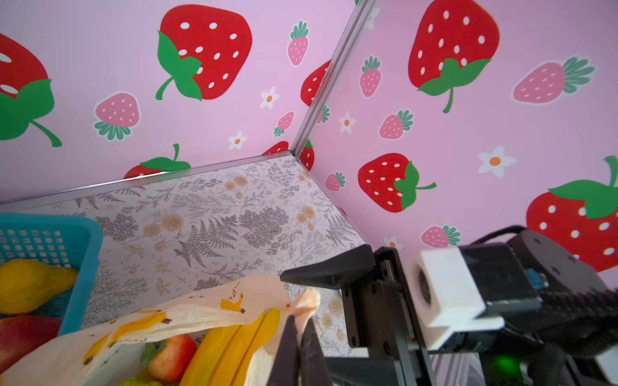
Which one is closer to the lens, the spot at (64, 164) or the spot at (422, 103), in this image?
spot at (64, 164)
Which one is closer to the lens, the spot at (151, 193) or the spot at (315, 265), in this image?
spot at (315, 265)
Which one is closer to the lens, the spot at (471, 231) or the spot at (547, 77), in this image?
spot at (547, 77)
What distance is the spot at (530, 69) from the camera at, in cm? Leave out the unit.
41.0
